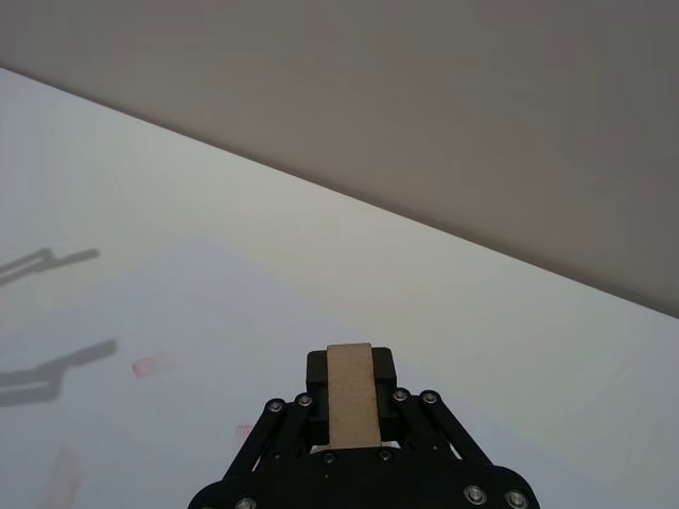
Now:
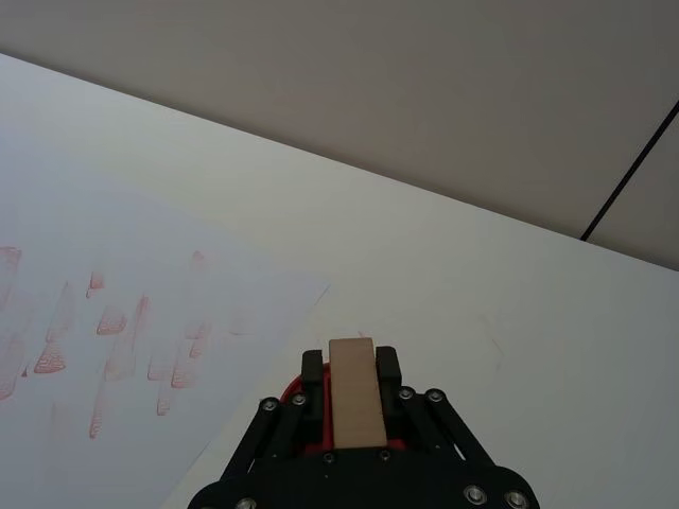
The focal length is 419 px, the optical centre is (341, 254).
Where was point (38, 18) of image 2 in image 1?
[247, 115]
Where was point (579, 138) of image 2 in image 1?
out of view
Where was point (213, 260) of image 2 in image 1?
hidden
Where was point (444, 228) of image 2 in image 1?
out of view
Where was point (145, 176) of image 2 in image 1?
[366, 320]
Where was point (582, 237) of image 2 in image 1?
out of view
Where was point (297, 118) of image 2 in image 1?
[528, 234]
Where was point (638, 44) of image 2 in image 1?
out of view
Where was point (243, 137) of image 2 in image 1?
[462, 257]
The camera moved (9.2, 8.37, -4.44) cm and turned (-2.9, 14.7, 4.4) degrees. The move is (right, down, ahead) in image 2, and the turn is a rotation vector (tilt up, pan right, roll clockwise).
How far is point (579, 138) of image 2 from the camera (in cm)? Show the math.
Match in image 1: out of view, so can't triangulate
Depth: about 31.9 cm
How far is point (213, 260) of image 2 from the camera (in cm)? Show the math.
Match in image 1: hidden, so can't triangulate
Depth: about 25.4 cm
